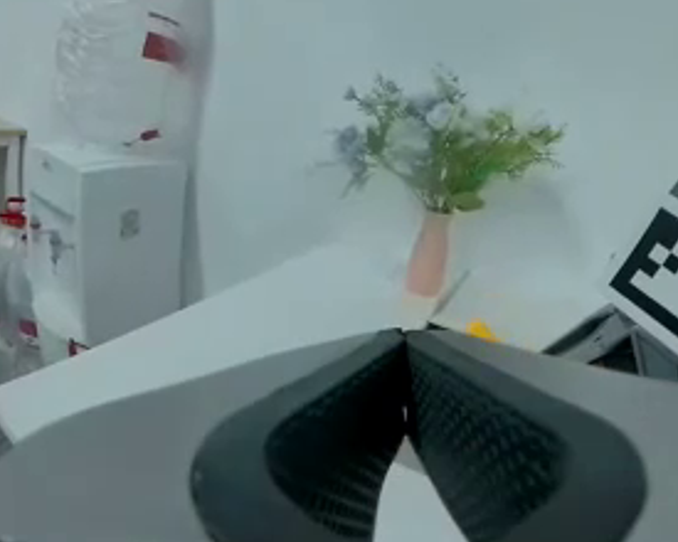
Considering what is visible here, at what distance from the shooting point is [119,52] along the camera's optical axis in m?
0.67

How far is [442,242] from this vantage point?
556 mm

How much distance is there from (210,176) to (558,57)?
2.694ft

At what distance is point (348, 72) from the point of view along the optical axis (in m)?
0.66

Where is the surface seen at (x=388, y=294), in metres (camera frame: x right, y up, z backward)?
(0.074, -0.037, -0.584)

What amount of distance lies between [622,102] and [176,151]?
1.01 m

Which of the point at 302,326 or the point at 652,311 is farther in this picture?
the point at 302,326

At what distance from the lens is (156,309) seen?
98.9cm

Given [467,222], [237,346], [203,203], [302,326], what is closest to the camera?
[237,346]

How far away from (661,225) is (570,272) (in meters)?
0.50

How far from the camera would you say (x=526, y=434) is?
64 millimetres

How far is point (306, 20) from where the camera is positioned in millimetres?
665

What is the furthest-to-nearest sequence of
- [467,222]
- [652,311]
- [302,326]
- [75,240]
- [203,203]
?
[203,203]
[75,240]
[467,222]
[302,326]
[652,311]

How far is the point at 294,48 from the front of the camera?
69.7 centimetres

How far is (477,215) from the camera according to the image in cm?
63.5

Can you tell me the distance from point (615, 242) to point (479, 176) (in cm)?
29.8

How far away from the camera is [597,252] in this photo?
0.56m

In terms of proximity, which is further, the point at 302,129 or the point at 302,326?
the point at 302,129

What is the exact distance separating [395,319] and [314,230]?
1.152ft

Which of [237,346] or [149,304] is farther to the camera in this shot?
[149,304]

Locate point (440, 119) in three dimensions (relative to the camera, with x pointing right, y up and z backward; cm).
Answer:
(12.1, 18.0, -41.2)

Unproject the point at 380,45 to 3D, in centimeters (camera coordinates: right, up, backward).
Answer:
(7.0, 42.2, -61.1)

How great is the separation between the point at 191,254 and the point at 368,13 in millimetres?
765
